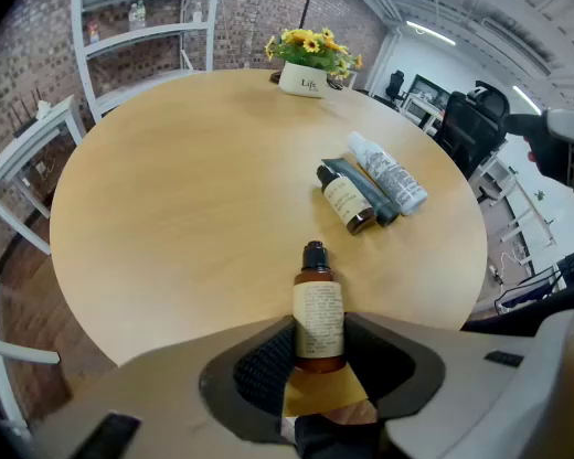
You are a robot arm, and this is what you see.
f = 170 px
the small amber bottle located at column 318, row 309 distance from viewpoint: 96mm
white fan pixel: No white fan in this image
